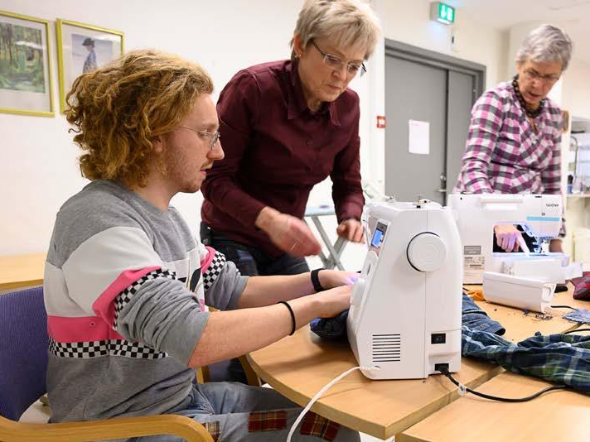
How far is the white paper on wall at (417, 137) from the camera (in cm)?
467.6
